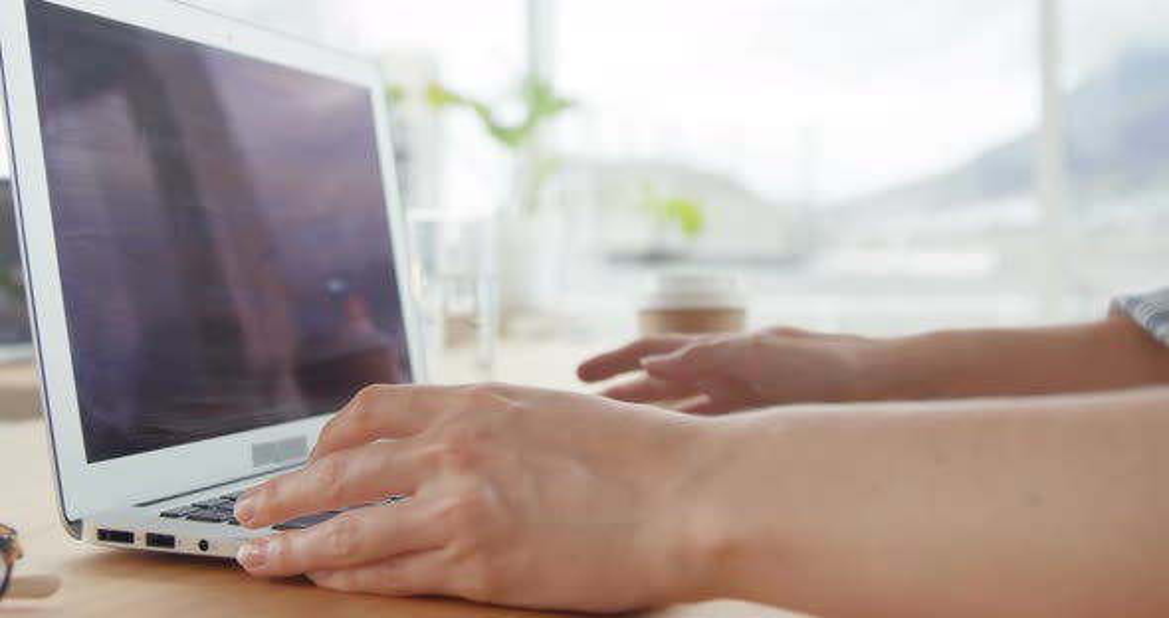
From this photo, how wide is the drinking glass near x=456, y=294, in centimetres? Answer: Looks like 7.1 cm.
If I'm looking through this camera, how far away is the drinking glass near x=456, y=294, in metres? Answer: Estimated at 1.432 m.
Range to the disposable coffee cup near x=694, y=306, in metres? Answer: 1.291 m from the camera.
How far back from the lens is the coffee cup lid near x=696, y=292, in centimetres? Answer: Its depth is about 129.5 cm.
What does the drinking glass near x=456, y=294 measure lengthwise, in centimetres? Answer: It's about 14.5 cm long.
